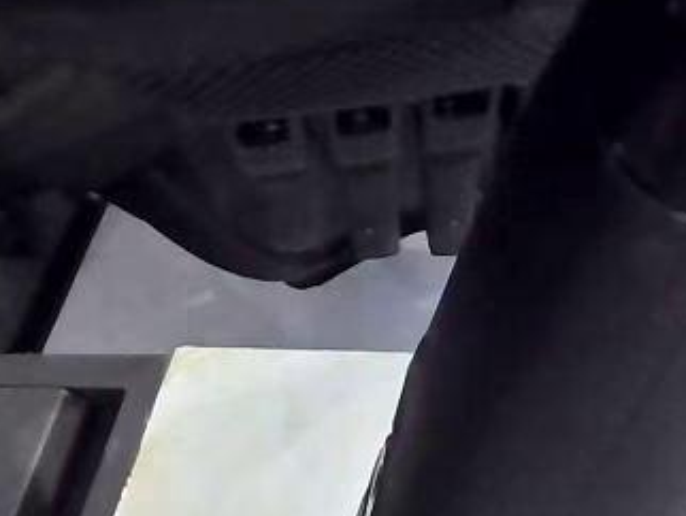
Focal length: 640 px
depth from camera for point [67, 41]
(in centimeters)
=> 5.8
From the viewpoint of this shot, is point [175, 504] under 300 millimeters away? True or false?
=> True
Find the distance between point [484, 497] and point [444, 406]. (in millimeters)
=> 10
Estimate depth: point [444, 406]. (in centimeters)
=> 6.1
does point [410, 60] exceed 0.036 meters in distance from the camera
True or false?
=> True
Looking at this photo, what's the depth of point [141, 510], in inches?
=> 9.0
